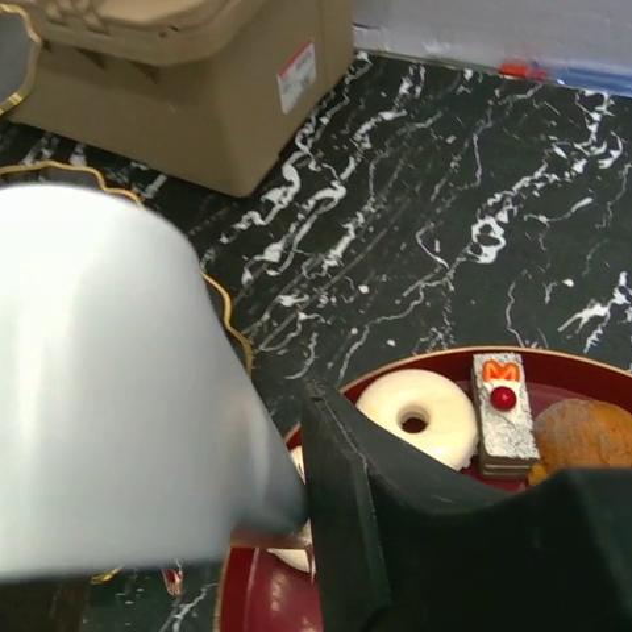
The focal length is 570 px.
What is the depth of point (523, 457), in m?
0.295
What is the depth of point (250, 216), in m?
0.482
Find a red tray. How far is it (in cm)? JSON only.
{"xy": [266, 593], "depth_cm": 31.9}
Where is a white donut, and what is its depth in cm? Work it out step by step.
Location: (414, 394)
Endpoints: (377, 379), (476, 441)
Size in pixels = sqrt((476 - 377)^2 + (441 - 379)^2) = 117 px
Real size ≈ 6.5 cm
Depth = focal length * real size / size in pixels = 570 * 6.5 / 117 = 31.7 cm
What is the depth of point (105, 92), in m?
0.456
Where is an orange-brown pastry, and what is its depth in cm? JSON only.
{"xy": [591, 435], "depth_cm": 30.4}
